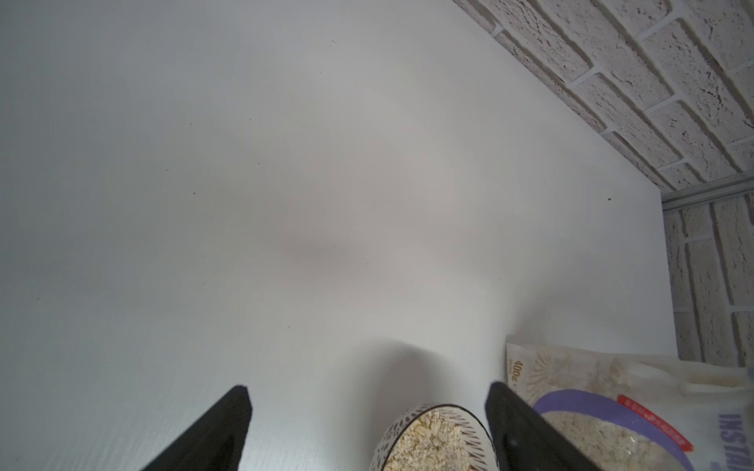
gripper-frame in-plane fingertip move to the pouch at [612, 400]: 20 cm to the right; 12 cm down.
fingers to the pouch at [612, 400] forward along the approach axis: 8 cm.
